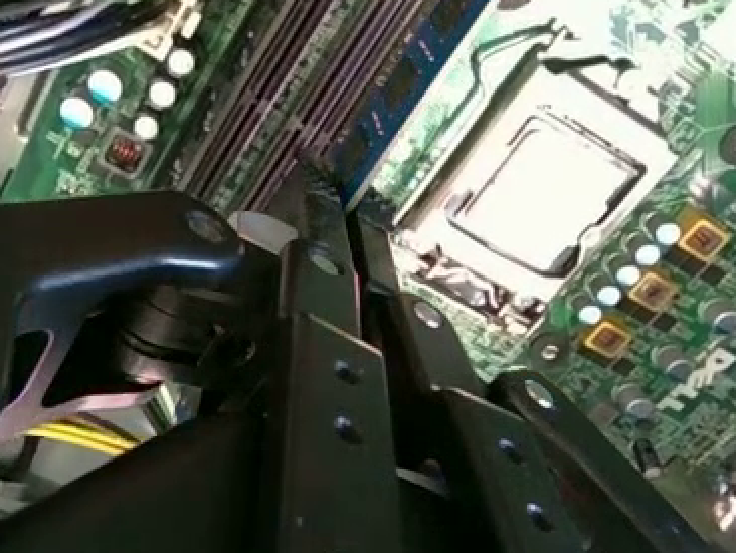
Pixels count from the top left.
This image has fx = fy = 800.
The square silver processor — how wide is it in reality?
I'd say 0.054 meters.
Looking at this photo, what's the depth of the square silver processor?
The square silver processor sits about 0.195 meters away.
